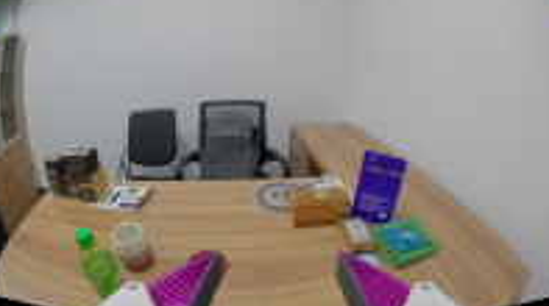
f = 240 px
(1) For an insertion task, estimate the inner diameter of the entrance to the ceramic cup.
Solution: About 7 centimeters.
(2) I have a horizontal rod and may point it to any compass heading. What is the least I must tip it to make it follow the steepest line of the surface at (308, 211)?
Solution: About 89°.
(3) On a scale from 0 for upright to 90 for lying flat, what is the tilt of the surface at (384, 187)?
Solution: About 8°.
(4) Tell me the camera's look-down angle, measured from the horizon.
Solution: About 21°.
